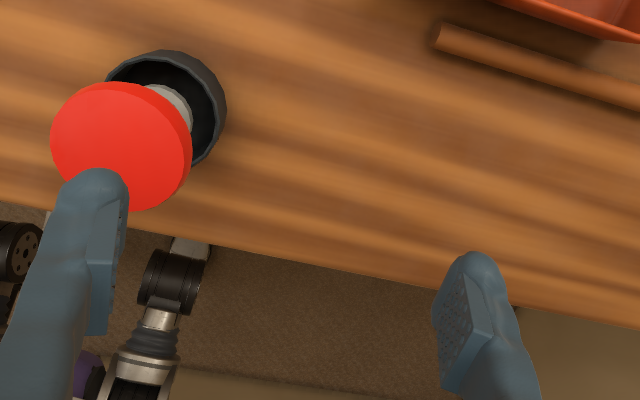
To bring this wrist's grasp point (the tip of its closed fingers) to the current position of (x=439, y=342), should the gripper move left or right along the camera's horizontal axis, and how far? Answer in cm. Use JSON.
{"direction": "right", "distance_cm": 4.5}

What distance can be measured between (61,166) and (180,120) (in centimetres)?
6.5

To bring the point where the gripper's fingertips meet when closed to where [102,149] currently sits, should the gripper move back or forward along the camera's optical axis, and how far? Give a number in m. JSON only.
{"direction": "forward", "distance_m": 0.073}

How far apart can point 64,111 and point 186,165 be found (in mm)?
62

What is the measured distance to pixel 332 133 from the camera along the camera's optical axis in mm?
329

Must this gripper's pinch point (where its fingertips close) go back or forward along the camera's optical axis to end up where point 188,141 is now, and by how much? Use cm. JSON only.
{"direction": "forward", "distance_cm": 8.6}

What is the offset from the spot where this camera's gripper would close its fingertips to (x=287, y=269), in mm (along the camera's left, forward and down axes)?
(92, 1150, 198)

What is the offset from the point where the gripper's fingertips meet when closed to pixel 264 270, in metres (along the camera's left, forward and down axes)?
(0.162, 1.147, 0.201)

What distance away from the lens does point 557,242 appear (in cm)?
38.8

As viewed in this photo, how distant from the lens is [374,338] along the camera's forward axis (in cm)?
143.0

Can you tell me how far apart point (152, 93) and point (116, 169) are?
0.141 feet

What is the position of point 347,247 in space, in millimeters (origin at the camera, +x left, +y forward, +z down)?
(-25, 376, 43)

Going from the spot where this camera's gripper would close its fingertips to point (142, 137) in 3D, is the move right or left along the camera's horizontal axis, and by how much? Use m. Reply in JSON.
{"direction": "left", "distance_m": 0.080}

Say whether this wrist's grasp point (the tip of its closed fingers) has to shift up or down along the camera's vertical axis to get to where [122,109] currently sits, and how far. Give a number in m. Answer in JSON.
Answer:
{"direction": "up", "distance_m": 0.060}

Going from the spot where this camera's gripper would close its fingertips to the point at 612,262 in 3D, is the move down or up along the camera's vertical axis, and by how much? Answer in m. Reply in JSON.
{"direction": "down", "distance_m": 0.044}

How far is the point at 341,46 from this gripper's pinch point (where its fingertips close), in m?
0.211

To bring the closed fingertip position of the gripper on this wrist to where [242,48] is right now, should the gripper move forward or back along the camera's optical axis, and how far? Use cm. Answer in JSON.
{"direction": "forward", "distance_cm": 16.3}

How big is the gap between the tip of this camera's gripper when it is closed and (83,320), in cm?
6.4

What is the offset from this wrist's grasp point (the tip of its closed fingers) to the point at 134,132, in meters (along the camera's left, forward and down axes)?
(0.083, 0.071, -0.049)

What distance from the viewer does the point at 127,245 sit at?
3.986 ft
